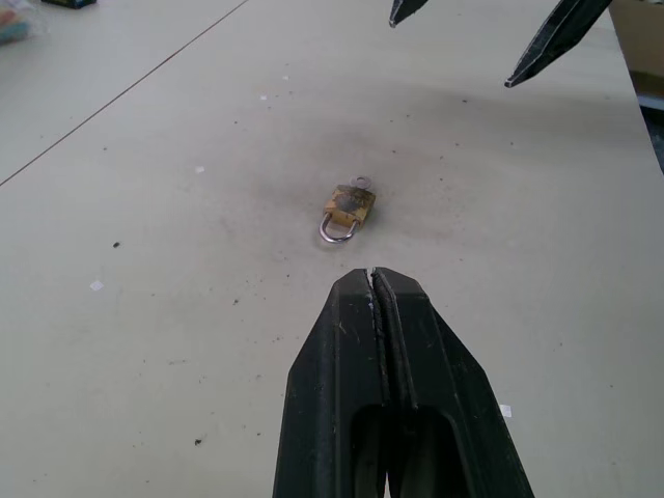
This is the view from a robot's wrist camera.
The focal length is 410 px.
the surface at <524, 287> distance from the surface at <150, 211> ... 0.206 m
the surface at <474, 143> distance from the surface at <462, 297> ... 0.132 m
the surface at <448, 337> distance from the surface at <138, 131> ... 0.278 m
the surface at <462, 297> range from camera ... 0.203 m
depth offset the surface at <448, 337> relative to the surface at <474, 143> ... -0.215 m
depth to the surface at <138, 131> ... 0.280 m
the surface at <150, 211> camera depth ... 0.231 m
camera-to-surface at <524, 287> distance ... 0.208 m
